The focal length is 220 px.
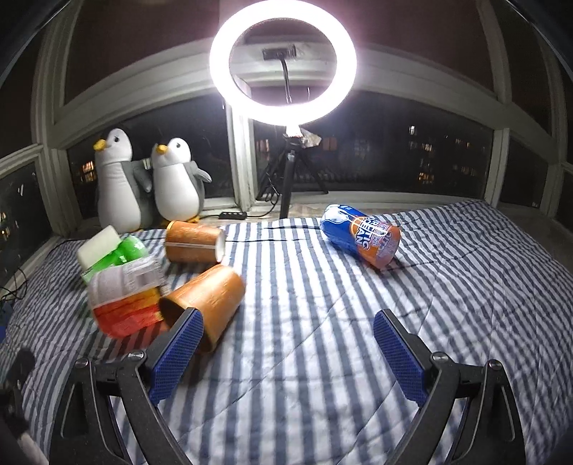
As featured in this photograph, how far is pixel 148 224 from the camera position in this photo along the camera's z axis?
484 millimetres

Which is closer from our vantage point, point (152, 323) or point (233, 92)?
point (152, 323)

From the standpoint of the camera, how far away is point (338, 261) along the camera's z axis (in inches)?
13.20

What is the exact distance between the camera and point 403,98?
0.44m

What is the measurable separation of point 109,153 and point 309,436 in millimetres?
629

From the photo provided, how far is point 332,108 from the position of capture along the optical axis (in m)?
0.34

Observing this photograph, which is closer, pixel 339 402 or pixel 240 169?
pixel 339 402

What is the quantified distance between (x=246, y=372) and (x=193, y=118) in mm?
572

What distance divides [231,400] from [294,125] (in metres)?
0.45

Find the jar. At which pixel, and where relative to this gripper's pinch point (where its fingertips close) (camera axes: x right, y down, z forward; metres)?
(124, 297), offset (-0.175, 0.016, 0.055)

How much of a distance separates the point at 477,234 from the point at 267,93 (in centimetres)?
55.4

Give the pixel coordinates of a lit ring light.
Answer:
(283, 61)

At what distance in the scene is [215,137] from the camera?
50.0 centimetres

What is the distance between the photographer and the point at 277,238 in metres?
0.40

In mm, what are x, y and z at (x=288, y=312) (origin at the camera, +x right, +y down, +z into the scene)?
(1, 76, 255)

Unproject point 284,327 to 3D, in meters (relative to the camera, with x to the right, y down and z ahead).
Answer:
(-0.004, 0.088, 0.237)

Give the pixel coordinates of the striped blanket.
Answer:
(322, 322)

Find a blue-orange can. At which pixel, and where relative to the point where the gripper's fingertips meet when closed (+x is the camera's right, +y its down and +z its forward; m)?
(362, 234), offset (0.106, -0.056, 0.177)

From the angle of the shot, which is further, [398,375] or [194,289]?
[194,289]

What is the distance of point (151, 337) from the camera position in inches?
8.52

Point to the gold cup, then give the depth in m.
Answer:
(208, 299), 0.197 m

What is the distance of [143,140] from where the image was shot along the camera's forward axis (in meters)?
0.46
